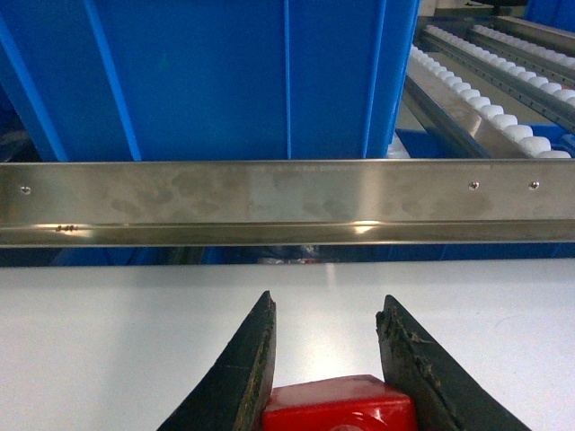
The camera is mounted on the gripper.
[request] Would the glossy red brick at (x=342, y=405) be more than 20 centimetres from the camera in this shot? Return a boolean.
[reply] False
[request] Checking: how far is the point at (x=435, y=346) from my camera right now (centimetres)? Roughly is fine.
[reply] 8 centimetres
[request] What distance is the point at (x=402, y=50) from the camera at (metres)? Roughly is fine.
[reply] 0.26 metres
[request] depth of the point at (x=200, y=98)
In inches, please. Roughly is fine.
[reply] 11 inches
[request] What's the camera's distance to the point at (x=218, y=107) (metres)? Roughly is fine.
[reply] 0.29 metres
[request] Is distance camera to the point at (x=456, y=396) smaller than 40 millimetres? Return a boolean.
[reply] False
